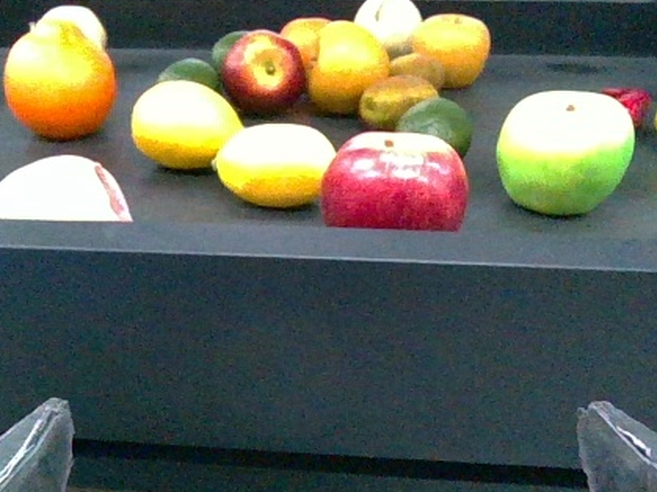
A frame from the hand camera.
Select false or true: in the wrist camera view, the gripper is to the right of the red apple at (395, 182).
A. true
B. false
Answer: B. false
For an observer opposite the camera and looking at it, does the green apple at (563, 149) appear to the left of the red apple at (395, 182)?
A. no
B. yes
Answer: B. yes
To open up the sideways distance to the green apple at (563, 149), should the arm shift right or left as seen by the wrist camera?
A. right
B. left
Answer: B. left
